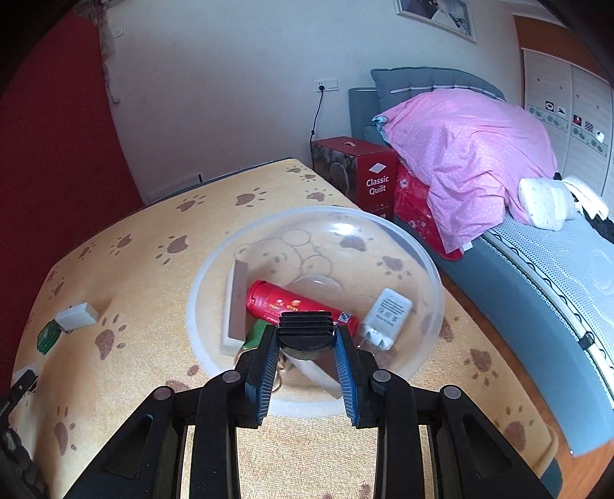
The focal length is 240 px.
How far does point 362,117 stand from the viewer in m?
1.344

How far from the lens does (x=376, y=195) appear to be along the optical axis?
124.4 centimetres

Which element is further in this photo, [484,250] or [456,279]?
[456,279]

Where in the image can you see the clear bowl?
(429, 265)

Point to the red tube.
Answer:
(292, 305)

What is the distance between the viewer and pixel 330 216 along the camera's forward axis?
282mm

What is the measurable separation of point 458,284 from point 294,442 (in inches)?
45.98

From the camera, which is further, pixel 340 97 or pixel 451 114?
pixel 340 97

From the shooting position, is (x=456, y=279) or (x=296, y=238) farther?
(x=456, y=279)

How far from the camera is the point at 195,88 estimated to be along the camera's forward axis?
3.251ft

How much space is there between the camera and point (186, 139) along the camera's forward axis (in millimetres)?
1179

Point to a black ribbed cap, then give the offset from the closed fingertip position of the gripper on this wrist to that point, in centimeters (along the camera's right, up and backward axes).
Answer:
(305, 330), offset (-0.3, 0.7, 1.6)

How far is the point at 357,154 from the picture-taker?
1.084 m

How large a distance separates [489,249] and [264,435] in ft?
3.463

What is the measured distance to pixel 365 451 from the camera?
4.86 inches

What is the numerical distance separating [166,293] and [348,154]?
3.695 ft

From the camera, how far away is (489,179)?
686 mm

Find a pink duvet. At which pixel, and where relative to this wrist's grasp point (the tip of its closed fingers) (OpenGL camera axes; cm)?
(467, 138), offset (67.2, 59.4, -58.4)

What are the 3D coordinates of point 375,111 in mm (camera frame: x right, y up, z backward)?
(451, 1080, -1294)

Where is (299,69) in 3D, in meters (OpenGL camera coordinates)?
(-0.061, 1.290, -1.109)

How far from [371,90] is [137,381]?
5.885ft
